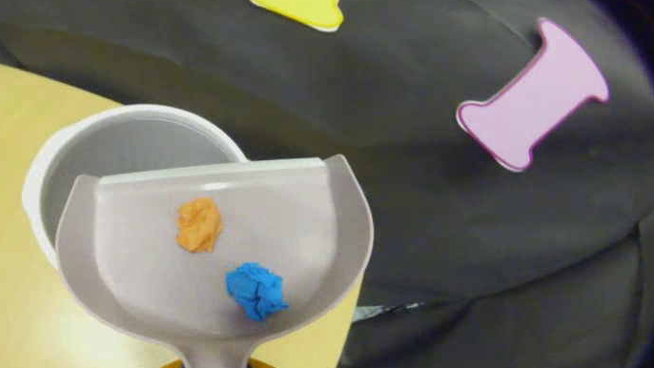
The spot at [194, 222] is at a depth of 17.4 cm.
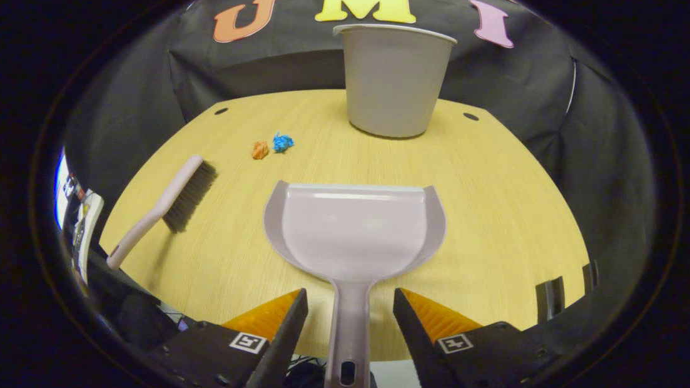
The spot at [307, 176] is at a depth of 30.5 cm.
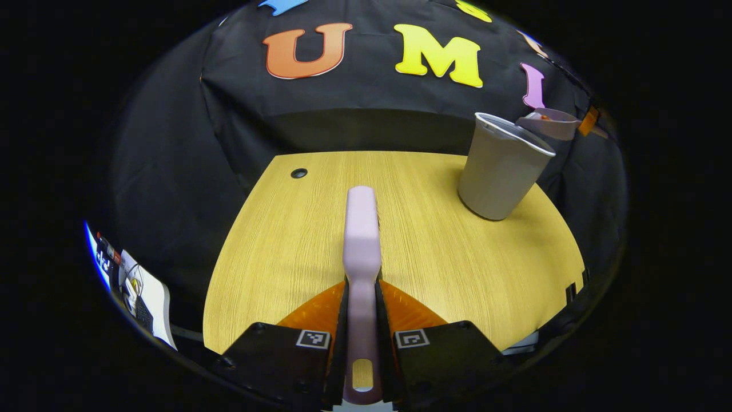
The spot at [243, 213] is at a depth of 37.9 cm.
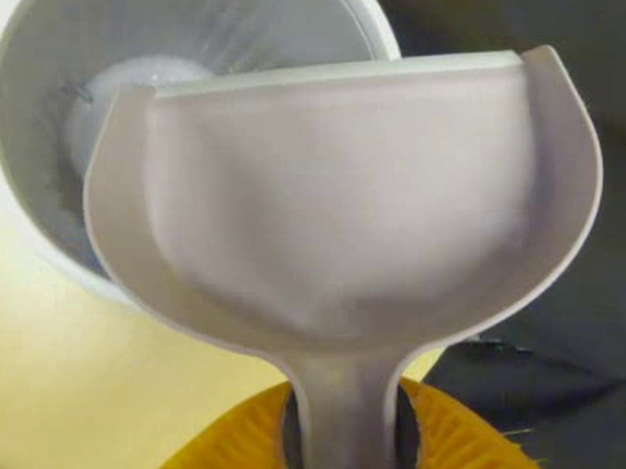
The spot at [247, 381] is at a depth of 49.3 cm.
